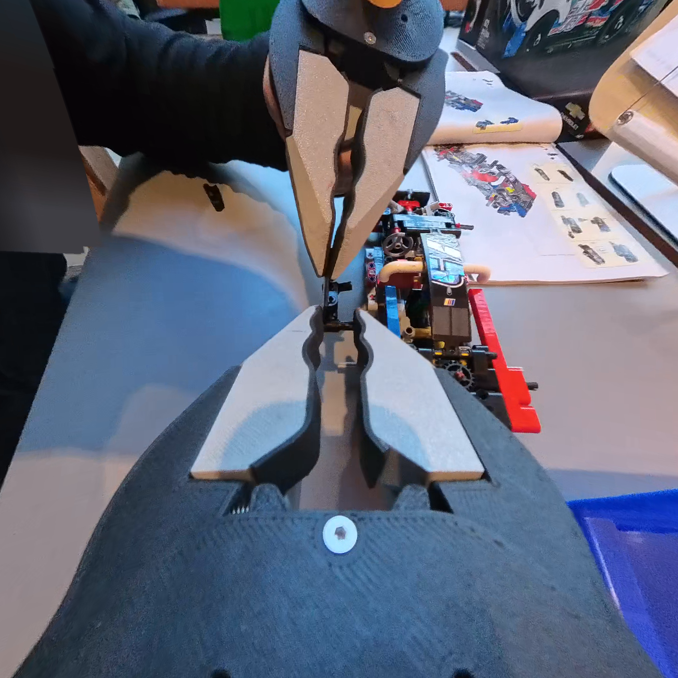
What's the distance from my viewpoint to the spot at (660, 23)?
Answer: approx. 11 in
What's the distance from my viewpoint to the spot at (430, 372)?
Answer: approx. 4 in
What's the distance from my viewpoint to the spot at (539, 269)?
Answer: approx. 11 in
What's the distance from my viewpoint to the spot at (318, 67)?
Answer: approx. 5 in
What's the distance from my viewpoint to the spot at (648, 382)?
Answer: approx. 9 in
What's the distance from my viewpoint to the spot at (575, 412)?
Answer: approx. 8 in
